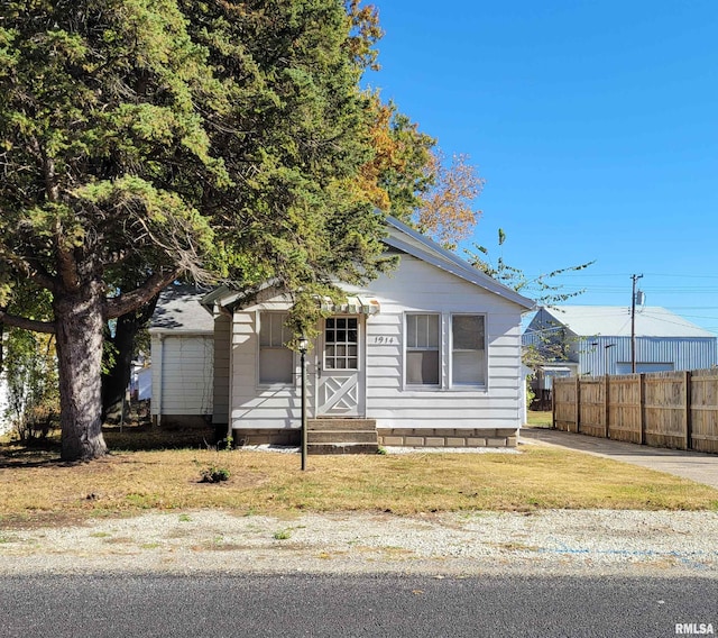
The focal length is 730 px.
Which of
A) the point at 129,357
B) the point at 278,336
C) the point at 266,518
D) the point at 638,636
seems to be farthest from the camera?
the point at 129,357

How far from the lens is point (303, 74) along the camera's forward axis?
10.6 meters

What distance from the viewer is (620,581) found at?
5.48 m

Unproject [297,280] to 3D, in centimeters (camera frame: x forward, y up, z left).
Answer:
(1137, 61, 96)

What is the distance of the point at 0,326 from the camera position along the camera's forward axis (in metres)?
14.1

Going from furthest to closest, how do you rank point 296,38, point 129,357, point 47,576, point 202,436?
point 129,357 > point 202,436 > point 296,38 > point 47,576

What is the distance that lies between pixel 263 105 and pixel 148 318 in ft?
46.9

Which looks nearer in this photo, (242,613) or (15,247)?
(242,613)

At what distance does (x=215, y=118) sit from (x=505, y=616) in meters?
8.34

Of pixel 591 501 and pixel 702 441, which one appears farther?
pixel 702 441

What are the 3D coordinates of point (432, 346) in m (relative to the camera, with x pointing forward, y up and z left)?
(14.98, -0.57, -1.52)

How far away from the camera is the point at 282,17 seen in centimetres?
1130

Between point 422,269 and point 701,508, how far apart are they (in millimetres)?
7732

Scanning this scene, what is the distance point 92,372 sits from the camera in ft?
37.7

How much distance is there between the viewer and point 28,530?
7.06 m

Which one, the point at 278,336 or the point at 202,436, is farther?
the point at 202,436

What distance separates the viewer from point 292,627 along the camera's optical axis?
4492 millimetres

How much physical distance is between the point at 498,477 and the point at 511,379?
4594 millimetres

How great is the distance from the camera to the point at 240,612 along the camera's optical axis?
4.72 metres

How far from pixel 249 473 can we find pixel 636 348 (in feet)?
134

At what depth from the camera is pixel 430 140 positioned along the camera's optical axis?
27.7m

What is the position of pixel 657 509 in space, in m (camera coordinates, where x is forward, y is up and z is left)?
(8.35, -2.19, -3.44)

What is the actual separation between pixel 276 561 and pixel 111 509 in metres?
3.00
